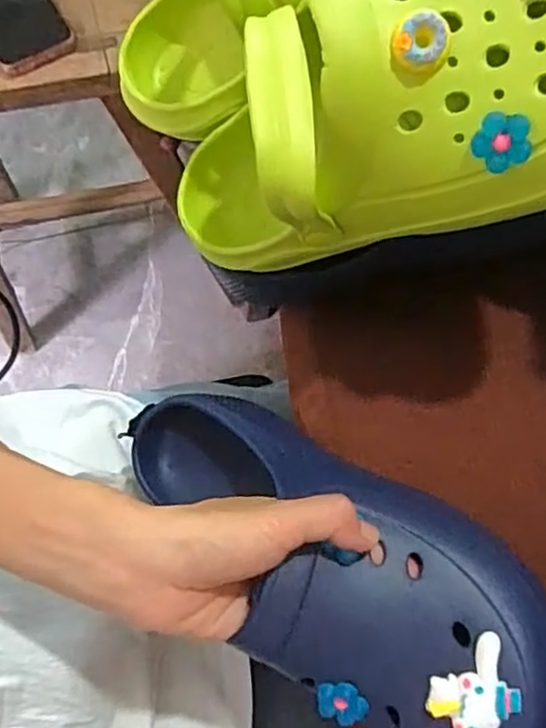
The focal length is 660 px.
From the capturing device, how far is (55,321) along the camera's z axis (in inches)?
45.25

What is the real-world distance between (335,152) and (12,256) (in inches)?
40.55

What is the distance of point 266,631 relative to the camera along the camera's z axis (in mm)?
310

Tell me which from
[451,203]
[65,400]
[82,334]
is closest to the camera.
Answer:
[451,203]

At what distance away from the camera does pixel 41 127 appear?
4.222ft

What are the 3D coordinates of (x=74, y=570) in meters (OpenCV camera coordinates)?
(-0.086, 0.091, 0.294)

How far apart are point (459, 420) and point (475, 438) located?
16 mm

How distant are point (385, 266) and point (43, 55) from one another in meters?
0.45

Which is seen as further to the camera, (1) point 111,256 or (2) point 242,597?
(1) point 111,256

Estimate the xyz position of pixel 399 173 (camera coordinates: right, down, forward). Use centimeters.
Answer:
(5.8, -8.5, 29.5)

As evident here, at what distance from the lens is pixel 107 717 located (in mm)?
413

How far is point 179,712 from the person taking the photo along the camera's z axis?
454 millimetres

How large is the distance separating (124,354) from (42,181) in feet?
1.31

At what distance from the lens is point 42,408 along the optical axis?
503 millimetres

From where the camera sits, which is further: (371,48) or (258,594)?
(258,594)

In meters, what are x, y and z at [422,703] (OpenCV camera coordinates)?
(0.071, 0.159, 0.301)

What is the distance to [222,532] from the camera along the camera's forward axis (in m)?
0.28

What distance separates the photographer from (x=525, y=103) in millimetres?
268

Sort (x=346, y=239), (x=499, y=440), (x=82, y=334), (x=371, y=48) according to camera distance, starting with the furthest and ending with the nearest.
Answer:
1. (x=82, y=334)
2. (x=499, y=440)
3. (x=346, y=239)
4. (x=371, y=48)

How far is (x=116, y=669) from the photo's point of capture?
424 mm

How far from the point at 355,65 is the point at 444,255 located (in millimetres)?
192

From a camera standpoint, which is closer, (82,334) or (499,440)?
(499,440)

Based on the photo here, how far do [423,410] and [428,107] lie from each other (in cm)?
21.1
